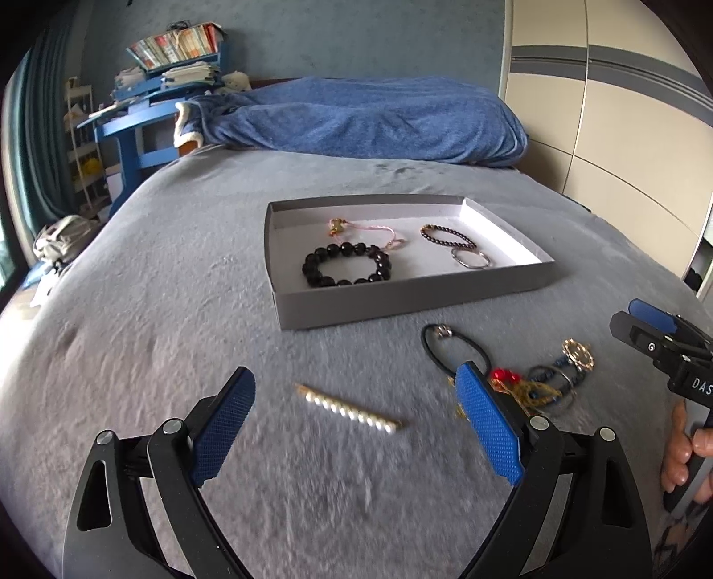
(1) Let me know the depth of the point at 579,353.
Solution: 18.8 centimetres
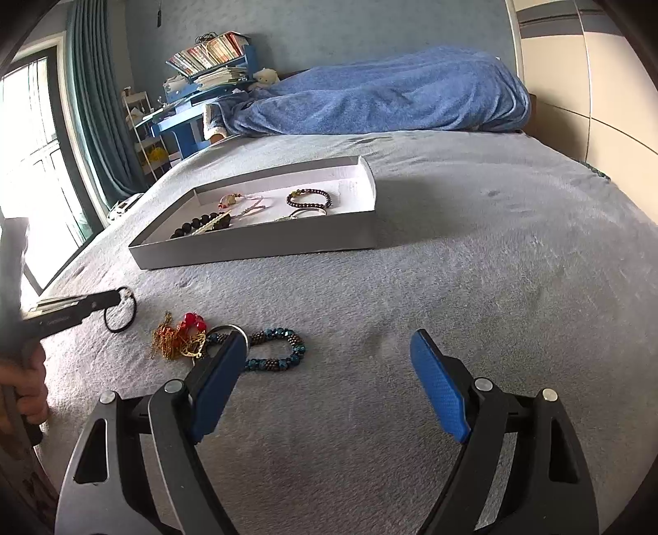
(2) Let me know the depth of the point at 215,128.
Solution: 91.1 centimetres
